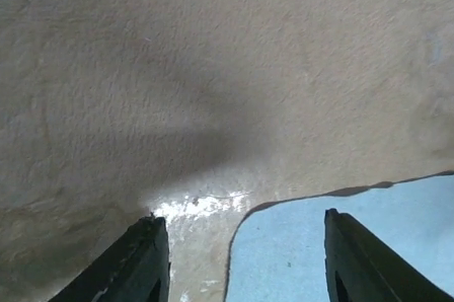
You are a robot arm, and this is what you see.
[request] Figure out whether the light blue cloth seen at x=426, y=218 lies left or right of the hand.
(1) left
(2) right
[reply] 2
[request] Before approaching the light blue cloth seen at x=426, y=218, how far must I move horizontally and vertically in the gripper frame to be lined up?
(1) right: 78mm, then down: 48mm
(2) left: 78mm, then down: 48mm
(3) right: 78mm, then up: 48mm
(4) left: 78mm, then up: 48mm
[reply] 1
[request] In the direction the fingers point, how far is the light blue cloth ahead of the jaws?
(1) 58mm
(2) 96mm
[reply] 1
